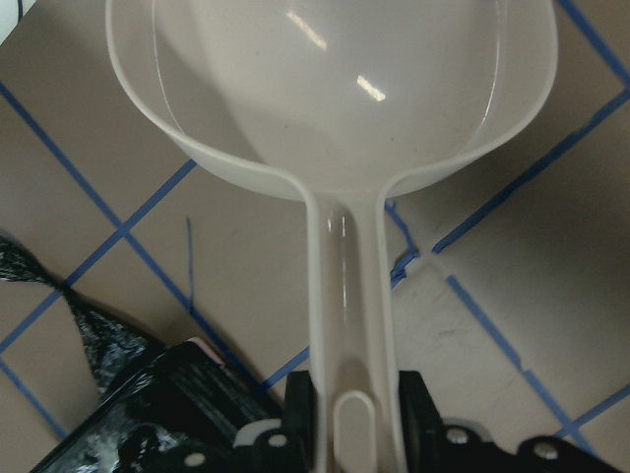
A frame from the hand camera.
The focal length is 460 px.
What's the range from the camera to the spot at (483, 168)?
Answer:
444 millimetres.
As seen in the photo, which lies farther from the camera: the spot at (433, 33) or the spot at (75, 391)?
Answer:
The spot at (75, 391).
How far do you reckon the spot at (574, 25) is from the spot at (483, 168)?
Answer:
151 millimetres.
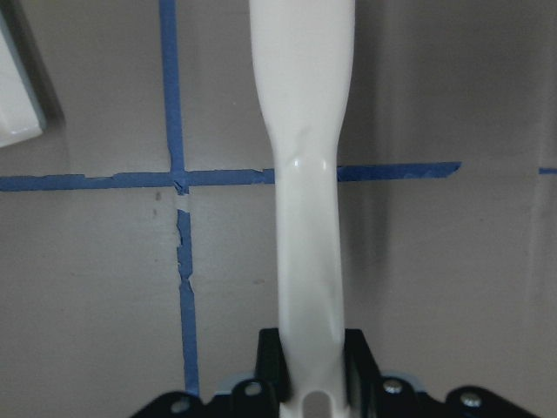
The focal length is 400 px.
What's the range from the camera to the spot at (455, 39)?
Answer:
252 millimetres.
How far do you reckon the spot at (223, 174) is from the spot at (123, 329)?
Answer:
131 millimetres.
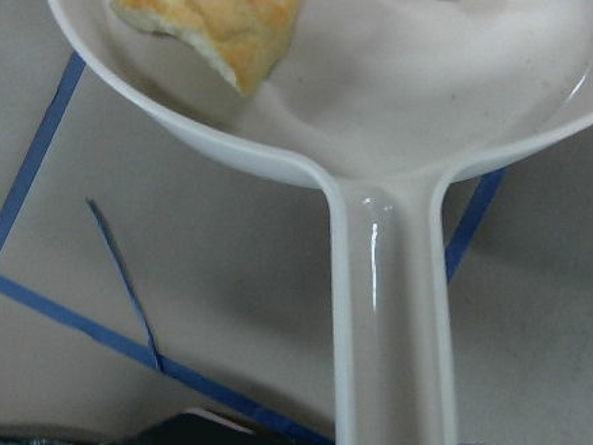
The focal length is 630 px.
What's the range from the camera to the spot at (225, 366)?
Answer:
354 millimetres.
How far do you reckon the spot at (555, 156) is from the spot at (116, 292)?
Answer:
255 millimetres.
